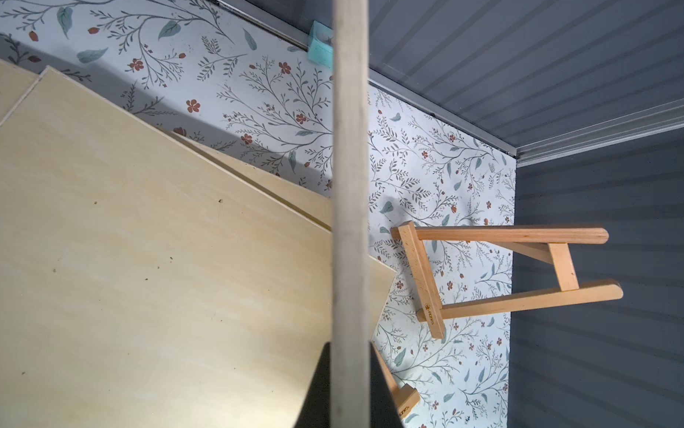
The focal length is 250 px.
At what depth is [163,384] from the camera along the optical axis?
259 mm

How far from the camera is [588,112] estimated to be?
48.6cm

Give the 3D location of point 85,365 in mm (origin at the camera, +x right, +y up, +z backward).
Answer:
(-239, -132, -235)

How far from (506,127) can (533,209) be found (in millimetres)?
218

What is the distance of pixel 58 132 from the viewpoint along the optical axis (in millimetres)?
236

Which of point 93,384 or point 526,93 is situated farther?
point 526,93

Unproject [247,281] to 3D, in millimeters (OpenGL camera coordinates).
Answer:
(-111, -74, -292)

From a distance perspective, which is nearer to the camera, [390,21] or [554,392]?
[390,21]

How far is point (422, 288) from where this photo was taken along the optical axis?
16.26 inches

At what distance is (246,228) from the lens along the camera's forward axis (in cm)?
29.1

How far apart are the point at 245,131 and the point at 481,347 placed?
60.8cm

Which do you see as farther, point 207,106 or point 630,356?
point 630,356

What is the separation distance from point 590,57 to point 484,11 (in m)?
0.19

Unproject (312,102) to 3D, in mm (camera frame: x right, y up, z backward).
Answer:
(-47, 168, -402)

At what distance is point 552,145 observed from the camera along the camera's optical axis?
0.59 metres

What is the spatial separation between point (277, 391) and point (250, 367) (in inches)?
1.82

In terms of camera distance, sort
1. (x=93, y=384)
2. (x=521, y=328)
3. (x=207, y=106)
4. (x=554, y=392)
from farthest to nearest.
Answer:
1. (x=521, y=328)
2. (x=554, y=392)
3. (x=207, y=106)
4. (x=93, y=384)

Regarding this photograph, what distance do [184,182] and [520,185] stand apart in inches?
30.36

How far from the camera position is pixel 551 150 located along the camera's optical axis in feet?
1.94

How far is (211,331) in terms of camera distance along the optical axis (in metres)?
0.28

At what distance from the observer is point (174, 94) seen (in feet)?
1.04

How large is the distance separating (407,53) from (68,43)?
1.476ft

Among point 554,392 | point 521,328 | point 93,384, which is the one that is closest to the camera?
point 93,384
